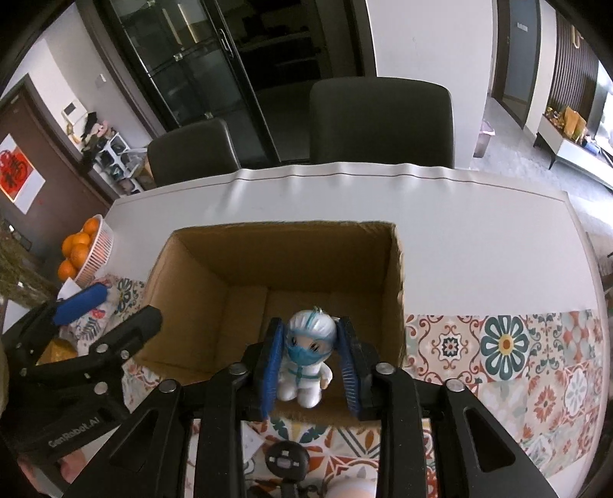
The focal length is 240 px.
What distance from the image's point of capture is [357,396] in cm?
7.0

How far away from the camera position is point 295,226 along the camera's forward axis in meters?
0.189

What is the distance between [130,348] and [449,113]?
0.681 m

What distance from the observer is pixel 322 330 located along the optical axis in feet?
0.355

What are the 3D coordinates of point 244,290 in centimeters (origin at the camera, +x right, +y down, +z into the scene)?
(-9.5, 3.9, 33.2)

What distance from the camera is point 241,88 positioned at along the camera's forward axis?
1.096 metres

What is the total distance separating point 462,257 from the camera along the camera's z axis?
0.994 feet

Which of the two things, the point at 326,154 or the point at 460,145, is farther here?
the point at 460,145

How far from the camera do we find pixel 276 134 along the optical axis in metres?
1.891

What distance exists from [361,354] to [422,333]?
0.744ft

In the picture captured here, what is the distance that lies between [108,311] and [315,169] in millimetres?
558

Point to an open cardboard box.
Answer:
(397, 291)

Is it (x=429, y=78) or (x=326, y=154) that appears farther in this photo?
(x=429, y=78)

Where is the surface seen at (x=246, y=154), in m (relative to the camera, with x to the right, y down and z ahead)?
(-0.486, -0.847, 1.641)

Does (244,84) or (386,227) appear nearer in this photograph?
(386,227)

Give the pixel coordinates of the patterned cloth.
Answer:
(506, 345)

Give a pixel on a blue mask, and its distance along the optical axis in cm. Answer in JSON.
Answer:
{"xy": [307, 356], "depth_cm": 10.5}

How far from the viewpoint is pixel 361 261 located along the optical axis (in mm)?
213

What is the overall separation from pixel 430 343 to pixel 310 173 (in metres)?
0.372

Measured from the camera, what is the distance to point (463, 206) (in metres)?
0.343
